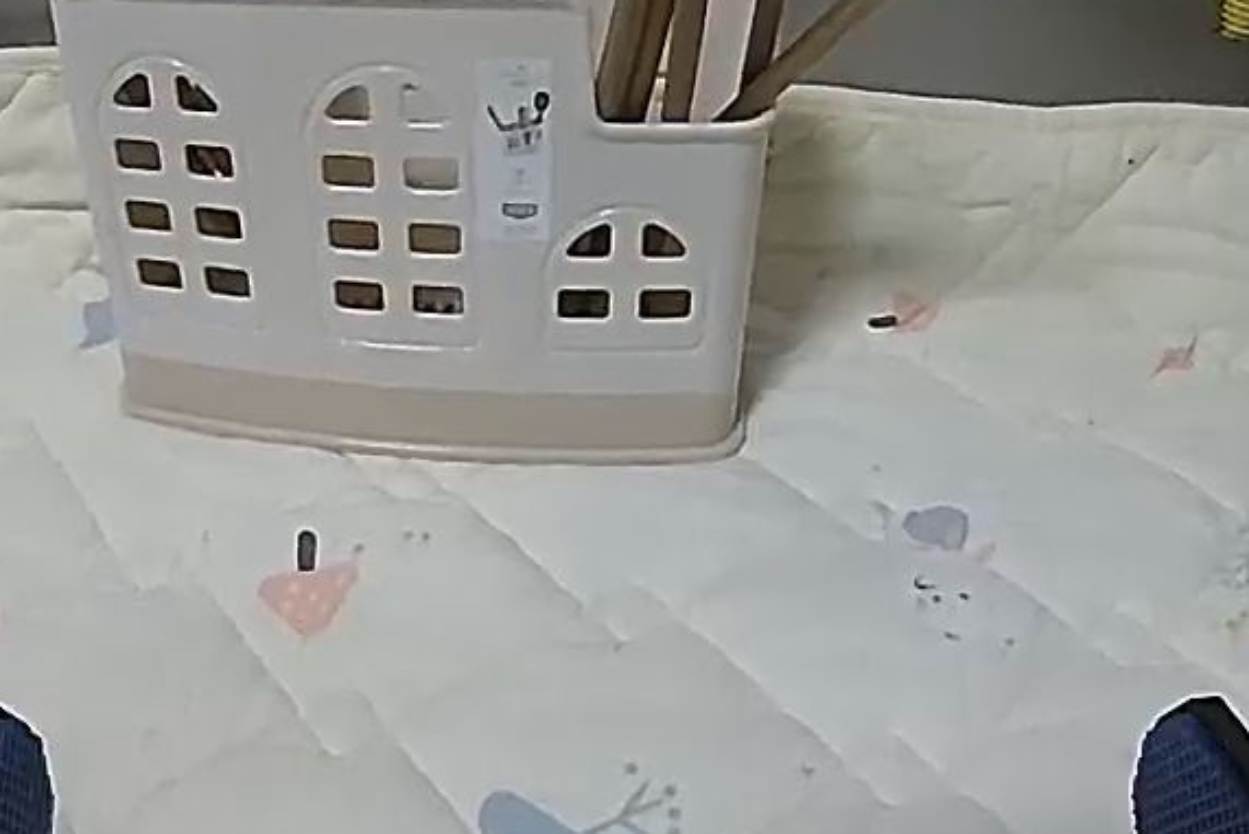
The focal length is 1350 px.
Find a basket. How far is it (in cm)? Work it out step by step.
Position in the image: (372, 226)
Edge pixels: (95, 219), (756, 223)
Size in the image = √((756 − 95)² + (223 − 219)²) = 661 px
Actual size ≈ 18.7 cm
Depth = focal length × actual size / size in the image = 1350 × 18.7 / 661 = 38.2 cm
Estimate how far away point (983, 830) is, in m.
0.281
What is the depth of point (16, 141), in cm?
45.6
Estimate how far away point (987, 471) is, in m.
0.390
